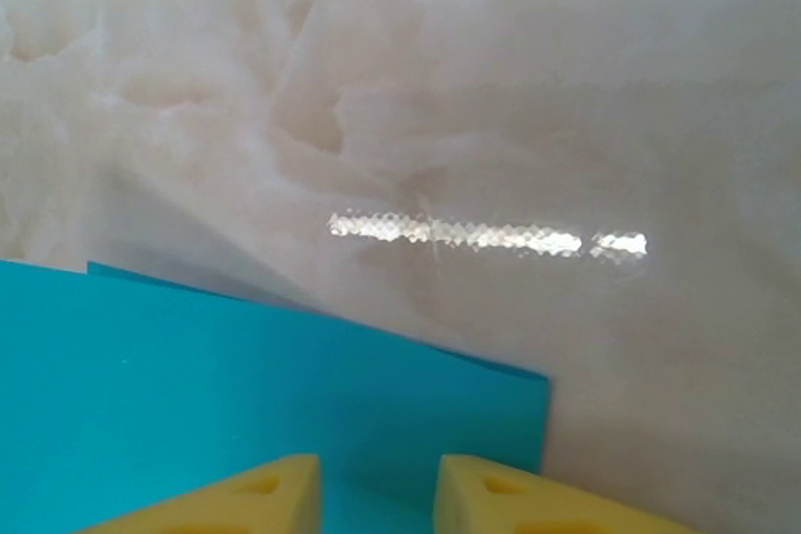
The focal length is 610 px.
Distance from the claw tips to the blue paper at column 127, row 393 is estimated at 52mm.
